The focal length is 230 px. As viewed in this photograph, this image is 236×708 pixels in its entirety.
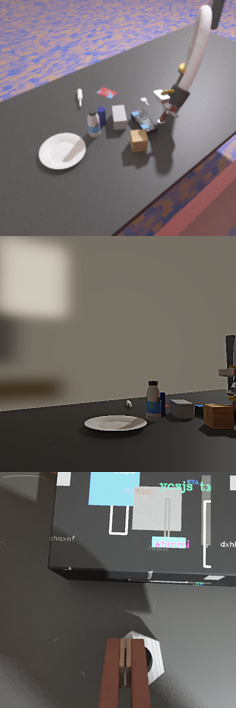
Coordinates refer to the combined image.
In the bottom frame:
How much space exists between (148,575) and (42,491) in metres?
0.09

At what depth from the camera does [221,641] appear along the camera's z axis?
0.12 meters

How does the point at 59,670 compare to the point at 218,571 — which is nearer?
the point at 218,571

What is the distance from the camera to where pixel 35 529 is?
0.14m

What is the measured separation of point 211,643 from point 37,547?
0.12 m

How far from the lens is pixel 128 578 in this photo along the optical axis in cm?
12.0

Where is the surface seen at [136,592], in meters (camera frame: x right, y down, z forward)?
(0.010, 0.001, 0.133)

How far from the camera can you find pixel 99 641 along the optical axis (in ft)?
0.43

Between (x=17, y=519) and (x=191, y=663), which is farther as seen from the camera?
(x=17, y=519)

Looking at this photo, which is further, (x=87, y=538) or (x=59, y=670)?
(x=59, y=670)

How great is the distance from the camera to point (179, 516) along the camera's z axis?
0.343ft

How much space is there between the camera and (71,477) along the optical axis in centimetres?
11.2

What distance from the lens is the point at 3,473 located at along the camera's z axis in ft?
0.49

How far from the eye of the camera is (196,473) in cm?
10.7

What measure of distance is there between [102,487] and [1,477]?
81 mm

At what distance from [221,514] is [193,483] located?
20mm

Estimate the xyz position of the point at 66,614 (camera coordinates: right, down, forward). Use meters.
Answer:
(-0.030, 0.014, 0.135)

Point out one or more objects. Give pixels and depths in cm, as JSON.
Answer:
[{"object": "box", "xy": [172, 528], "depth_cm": 10.4}]
